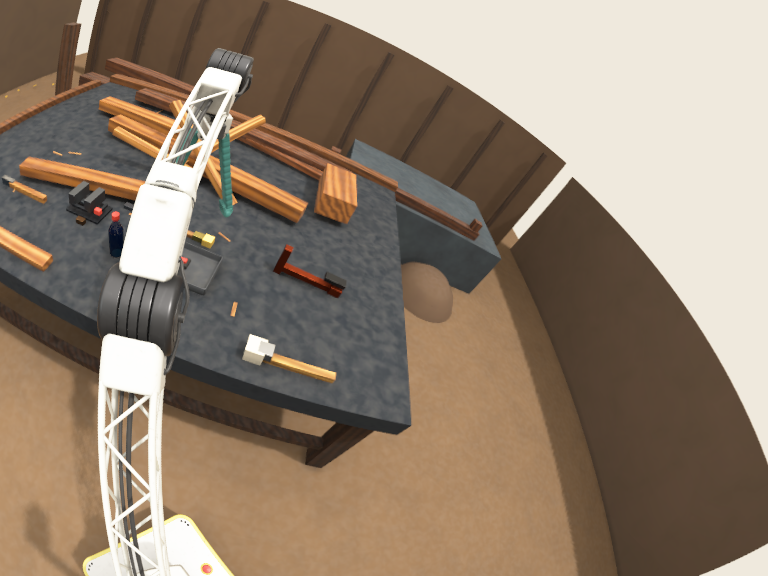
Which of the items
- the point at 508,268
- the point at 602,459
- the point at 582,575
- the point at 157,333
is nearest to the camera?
the point at 157,333

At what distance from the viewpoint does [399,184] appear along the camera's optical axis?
3.167 meters

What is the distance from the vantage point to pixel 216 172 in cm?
133.3

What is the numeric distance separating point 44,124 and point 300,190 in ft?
5.432

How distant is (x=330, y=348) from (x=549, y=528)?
7.469 ft

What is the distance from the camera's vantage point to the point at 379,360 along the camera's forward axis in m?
1.220

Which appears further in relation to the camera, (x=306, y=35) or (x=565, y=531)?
(x=306, y=35)

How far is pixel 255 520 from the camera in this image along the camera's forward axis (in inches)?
47.15

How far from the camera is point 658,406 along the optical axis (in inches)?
87.50

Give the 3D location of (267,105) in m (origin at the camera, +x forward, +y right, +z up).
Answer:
(3.544, -1.439, 2.255)

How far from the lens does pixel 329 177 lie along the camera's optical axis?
1665mm

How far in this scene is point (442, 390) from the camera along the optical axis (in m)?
2.370

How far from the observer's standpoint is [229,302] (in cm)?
105.1

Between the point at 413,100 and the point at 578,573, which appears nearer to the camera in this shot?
the point at 578,573

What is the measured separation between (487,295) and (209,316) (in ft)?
10.725

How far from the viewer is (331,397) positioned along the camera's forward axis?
1012 millimetres

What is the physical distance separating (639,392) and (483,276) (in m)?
2.037

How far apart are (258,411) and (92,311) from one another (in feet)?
3.477

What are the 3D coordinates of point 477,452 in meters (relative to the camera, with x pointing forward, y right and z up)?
(2.108, 0.660, -1.162)

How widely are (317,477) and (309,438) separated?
32.1 centimetres

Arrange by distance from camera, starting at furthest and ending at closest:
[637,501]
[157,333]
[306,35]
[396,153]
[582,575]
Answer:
[396,153] → [306,35] → [637,501] → [582,575] → [157,333]

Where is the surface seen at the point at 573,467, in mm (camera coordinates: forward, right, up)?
(2445, 1754, -1662)

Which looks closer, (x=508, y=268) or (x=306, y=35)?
(x=306, y=35)
